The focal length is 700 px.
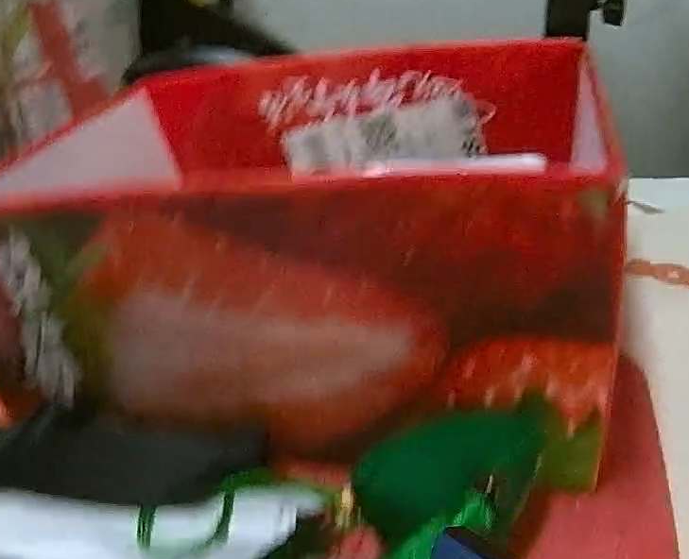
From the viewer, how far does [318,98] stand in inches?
17.54

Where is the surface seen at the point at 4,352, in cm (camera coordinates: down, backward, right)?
(3.4, -32.1, -16.8)

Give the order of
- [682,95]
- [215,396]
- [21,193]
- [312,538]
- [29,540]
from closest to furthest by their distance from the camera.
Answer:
[29,540]
[312,538]
[215,396]
[21,193]
[682,95]

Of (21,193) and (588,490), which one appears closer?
(588,490)

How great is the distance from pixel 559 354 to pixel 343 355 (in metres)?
0.079

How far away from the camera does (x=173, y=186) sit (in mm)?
247

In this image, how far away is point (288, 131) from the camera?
18.23 inches

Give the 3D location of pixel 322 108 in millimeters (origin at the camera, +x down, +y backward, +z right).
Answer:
(-111, -448, -11)

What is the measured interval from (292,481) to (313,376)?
4.9 cm

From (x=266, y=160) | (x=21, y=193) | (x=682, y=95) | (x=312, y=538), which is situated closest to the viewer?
(x=312, y=538)

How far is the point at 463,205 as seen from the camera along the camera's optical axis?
21.5 cm

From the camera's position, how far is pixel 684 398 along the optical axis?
296 mm

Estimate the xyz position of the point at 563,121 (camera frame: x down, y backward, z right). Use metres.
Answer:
(-0.096, -0.405, 0.134)

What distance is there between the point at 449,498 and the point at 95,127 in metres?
0.334

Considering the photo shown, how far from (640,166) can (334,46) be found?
0.595 metres

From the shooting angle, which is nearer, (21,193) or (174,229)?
(174,229)

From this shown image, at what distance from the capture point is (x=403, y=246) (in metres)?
0.229

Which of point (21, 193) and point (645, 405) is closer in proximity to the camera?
point (645, 405)

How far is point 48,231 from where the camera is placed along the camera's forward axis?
27.2 centimetres

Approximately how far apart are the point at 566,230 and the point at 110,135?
32.8 cm

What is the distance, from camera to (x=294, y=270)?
0.808ft

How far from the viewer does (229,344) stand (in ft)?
0.895

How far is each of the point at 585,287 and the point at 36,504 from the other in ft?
0.689
